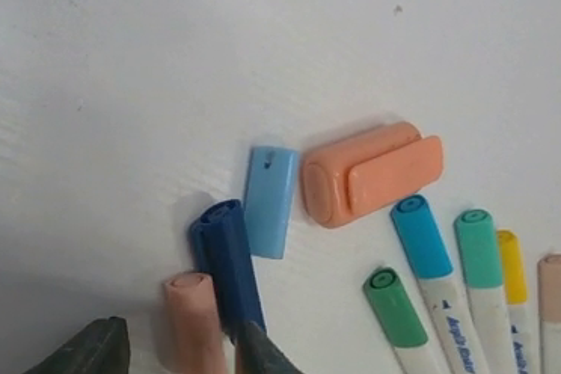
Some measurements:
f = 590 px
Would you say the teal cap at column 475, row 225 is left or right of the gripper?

Confirmed: right.

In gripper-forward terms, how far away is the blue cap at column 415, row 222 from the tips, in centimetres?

5.5 cm more.

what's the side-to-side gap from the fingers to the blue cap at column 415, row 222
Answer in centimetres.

Just about 7.8 cm right.

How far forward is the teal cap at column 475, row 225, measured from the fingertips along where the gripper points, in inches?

I'd say 2.7 in.

